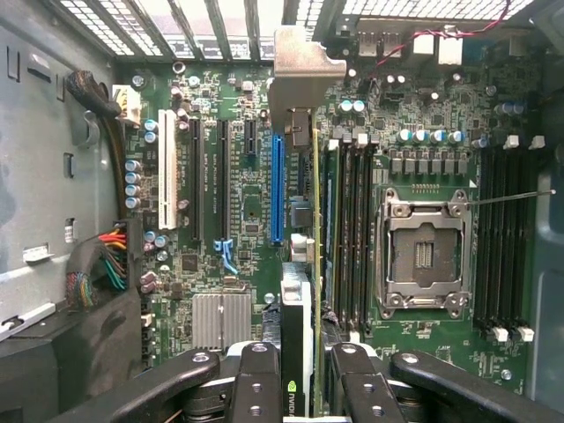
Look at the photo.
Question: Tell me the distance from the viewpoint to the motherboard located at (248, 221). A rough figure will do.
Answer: 27 centimeters

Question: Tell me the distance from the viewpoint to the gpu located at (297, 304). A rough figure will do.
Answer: 12 centimeters

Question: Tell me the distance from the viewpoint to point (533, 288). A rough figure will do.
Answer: 27 centimeters

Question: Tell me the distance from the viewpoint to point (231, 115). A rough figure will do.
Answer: 26 centimeters

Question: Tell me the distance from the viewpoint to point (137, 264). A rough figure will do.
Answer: 25 centimeters

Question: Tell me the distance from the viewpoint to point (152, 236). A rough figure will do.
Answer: 26 centimeters

